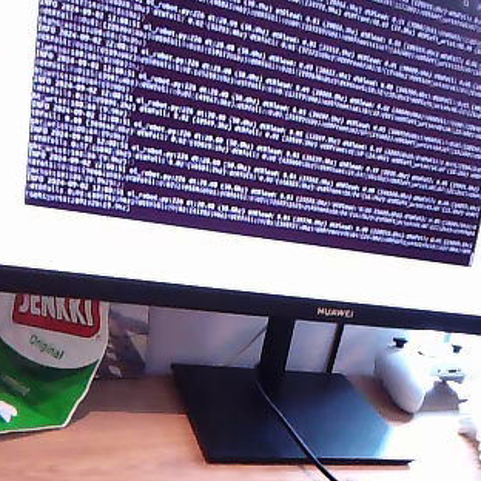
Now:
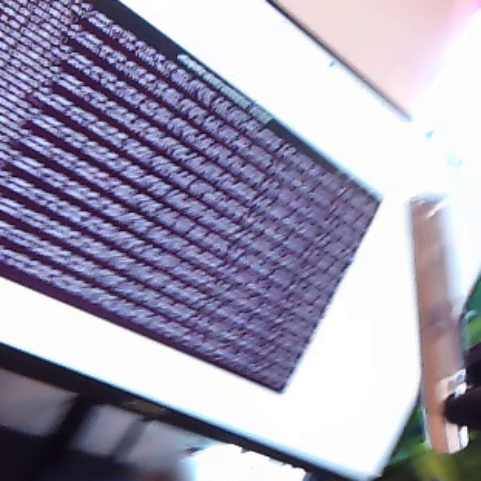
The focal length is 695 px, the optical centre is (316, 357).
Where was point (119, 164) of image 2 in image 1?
[236, 77]
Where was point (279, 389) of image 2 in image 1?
[465, 262]
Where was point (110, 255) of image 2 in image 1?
[254, 173]
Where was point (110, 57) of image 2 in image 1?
out of view
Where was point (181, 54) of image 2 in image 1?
out of view
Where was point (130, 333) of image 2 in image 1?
[299, 245]
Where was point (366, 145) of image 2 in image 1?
out of view
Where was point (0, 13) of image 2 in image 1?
out of view
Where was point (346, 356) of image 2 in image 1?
out of view
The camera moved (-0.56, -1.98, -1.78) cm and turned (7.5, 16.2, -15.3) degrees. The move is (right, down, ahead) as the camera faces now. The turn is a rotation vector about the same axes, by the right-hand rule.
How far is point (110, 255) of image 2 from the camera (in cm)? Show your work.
Same point in image 1: (254, 173)
Lens distortion: small
Corrected for the turn = (254, 173) rotated by (-7.5, -16.2, 15.3) degrees = (94, 223)
Shift in y = 223 − 255 = -32 px
Pixels from centre = 223 − 357 = -134 px
Depth = (focal length × move down − pixels from centre × move ahead) ÷ shift = (695 × (-1.98) − (-134) × (-1.78)) ÷ (-32) = (-1376.1 − 238.52) ÷ (-32) = -1614.62 ÷ (-32) = 50.5 cm
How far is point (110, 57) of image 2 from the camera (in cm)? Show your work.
Same point in image 1: out of view, so can't triangulate
Depth by eye ≈ 47.4 cm
